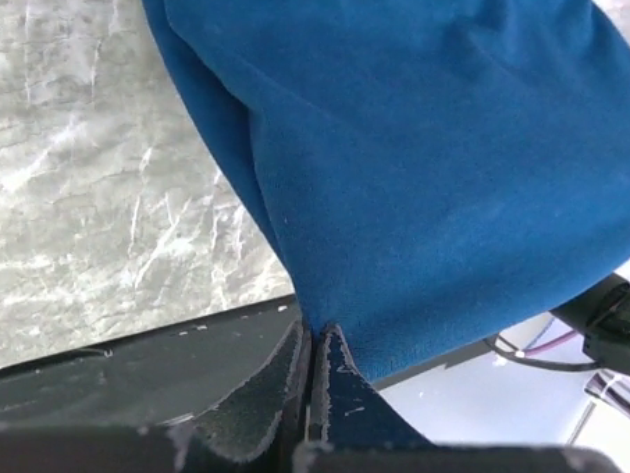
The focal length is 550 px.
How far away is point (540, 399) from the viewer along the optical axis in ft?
2.24

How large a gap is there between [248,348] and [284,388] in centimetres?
25.0

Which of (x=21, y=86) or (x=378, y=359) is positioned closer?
(x=378, y=359)

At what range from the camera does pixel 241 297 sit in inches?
12.51

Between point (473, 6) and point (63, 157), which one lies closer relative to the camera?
point (63, 157)

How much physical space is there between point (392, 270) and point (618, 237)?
0.358 ft

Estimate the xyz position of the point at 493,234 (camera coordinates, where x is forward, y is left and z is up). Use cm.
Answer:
(18.5, -6.1, 0.1)

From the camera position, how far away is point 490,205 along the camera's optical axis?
0.19m

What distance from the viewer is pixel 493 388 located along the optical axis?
1.892 feet

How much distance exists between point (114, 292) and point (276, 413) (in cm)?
21.0

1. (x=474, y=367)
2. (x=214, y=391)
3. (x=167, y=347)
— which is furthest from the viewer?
(x=474, y=367)

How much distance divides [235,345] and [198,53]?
0.18m

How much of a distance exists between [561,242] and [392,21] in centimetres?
12.0

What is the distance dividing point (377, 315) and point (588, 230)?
0.334ft

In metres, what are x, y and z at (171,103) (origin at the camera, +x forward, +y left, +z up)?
(0.242, 0.062, 0.057)

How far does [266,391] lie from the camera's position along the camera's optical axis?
0.306 feet

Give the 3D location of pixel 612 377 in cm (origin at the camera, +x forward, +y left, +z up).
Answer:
(72.8, -41.6, -19.7)

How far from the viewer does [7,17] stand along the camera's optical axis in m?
0.20

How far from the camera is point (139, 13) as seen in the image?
0.717 ft

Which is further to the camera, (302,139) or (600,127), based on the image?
(600,127)

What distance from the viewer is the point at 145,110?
0.779 feet

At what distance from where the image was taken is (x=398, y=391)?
0.46m

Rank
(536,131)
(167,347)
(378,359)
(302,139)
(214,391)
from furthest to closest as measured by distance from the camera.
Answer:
(214,391) > (167,347) > (536,131) > (302,139) > (378,359)
